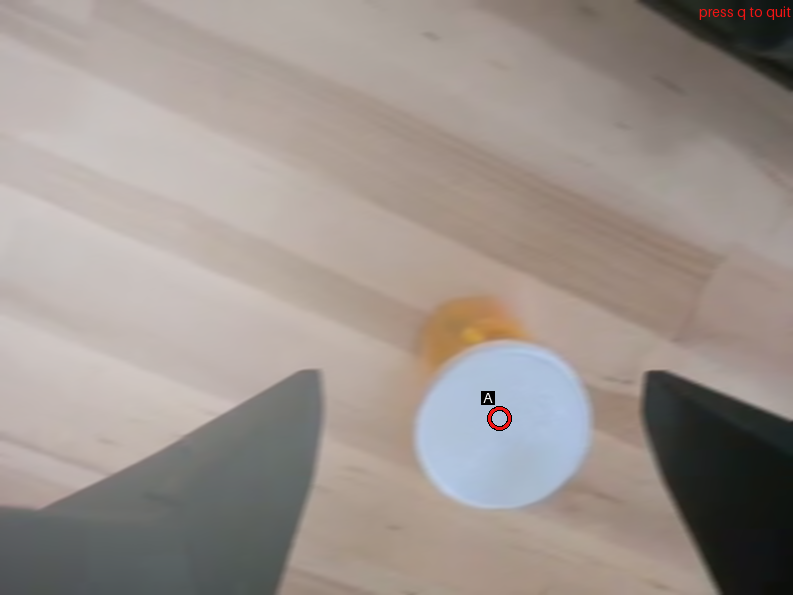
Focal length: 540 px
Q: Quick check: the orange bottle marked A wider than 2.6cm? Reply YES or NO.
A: YES.
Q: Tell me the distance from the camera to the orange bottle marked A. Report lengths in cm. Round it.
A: 14cm.
